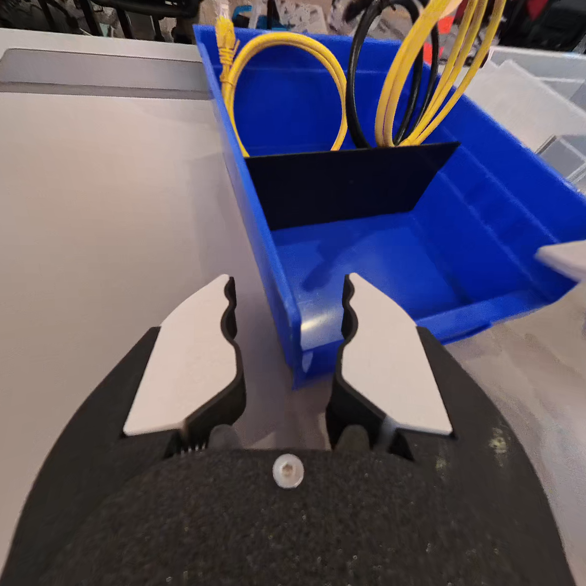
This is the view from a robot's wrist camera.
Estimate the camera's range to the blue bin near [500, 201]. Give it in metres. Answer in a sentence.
From where the picture was taken, the blue bin near [500, 201] is about 0.205 metres away.
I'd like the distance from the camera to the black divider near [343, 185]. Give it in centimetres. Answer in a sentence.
The distance between the lens and the black divider near [343, 185] is 22.4 centimetres.
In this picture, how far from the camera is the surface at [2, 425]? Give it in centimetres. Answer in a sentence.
Relative to the camera, the surface at [2, 425] sits at a depth of 14.6 centimetres.
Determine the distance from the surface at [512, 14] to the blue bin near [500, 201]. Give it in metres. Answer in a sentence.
From the surface at [512, 14] to the blue bin near [500, 201] it is 2.770 metres.
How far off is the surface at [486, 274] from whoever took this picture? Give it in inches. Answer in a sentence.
Relative to the camera, the surface at [486, 274] sits at a depth of 8.7 inches.
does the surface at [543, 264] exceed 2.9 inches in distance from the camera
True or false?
True.
